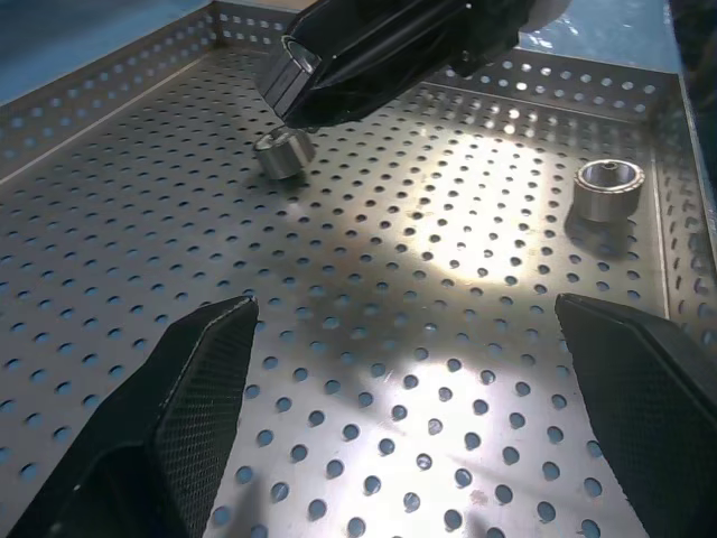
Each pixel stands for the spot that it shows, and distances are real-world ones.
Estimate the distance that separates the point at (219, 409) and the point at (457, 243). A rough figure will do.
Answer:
19 cm.
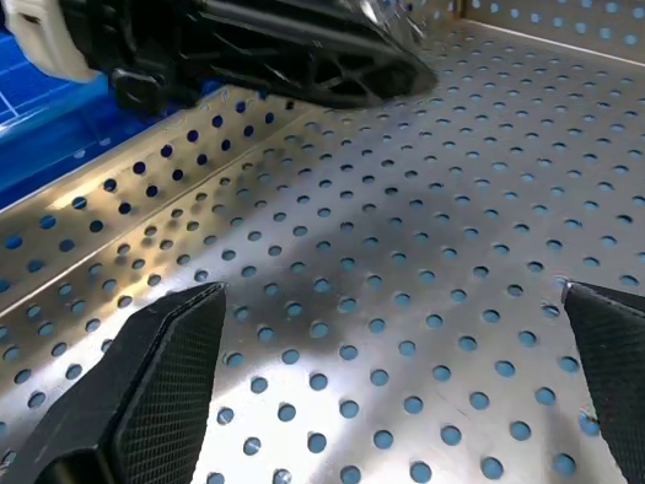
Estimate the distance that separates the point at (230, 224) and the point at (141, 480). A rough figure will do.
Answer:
18 cm.
